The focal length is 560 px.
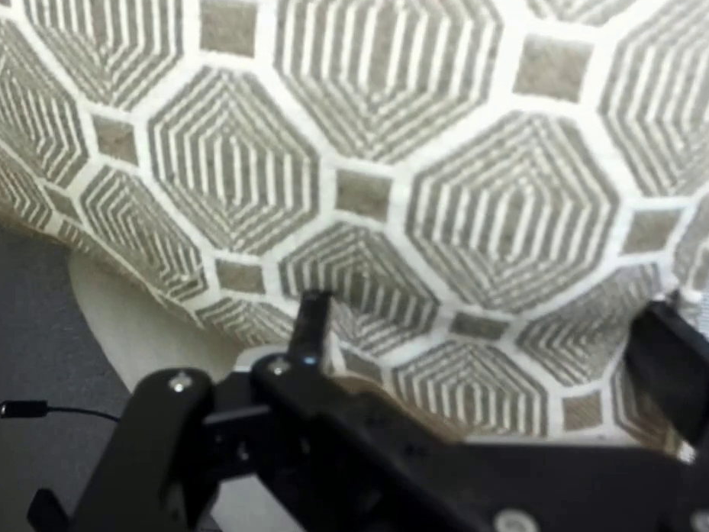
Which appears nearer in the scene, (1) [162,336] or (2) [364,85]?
(2) [364,85]

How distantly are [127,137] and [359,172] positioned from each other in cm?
6.5

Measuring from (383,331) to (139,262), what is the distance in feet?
0.264

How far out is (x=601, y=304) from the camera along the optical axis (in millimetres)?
131

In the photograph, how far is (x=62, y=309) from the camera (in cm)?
129.0

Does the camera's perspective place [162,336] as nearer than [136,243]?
No

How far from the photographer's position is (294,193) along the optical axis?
5.33 inches

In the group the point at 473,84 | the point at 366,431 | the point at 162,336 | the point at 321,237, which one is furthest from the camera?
the point at 162,336

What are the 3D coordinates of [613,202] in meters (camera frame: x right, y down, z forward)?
(0.055, -0.013, 0.118)

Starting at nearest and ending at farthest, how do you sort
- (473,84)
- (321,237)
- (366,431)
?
(366,431) < (473,84) < (321,237)

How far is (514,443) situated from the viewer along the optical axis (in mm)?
96

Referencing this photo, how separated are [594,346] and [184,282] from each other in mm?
115

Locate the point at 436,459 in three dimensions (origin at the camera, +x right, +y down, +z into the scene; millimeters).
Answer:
(12, 28, 82)

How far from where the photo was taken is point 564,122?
0.112 m

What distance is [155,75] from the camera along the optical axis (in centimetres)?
13.5

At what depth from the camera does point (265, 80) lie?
0.125 metres

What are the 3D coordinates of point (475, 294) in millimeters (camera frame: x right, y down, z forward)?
(29, 7, 132)

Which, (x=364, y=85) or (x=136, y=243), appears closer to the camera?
(x=364, y=85)

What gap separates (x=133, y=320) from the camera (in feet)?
1.153

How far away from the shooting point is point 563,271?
0.125m

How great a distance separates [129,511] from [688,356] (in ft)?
0.398

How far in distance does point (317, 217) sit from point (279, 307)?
0.034 m

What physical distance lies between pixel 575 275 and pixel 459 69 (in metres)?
0.052
